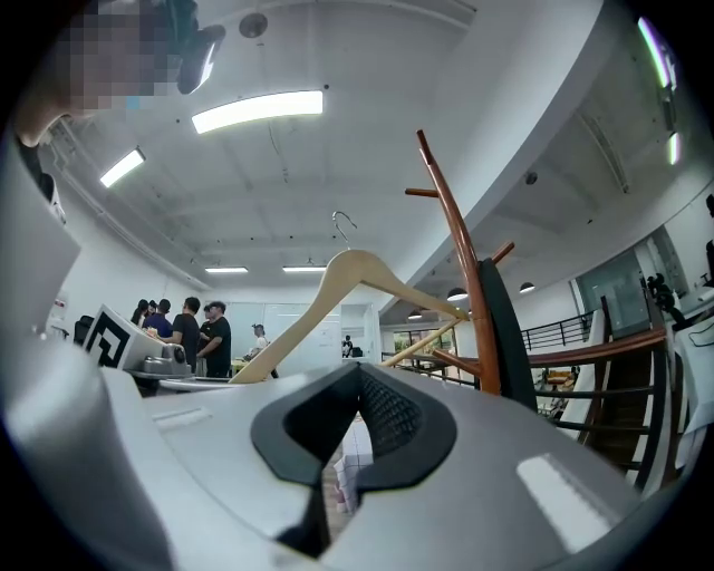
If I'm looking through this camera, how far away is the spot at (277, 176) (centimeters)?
~232.9 cm.

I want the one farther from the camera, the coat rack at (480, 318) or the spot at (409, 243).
The spot at (409, 243).

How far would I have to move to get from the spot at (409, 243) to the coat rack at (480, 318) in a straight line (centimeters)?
~242.9 cm.

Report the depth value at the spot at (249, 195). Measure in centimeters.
~257.8 cm.

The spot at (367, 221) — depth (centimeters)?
~343.5 cm.

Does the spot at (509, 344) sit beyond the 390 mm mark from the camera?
No.

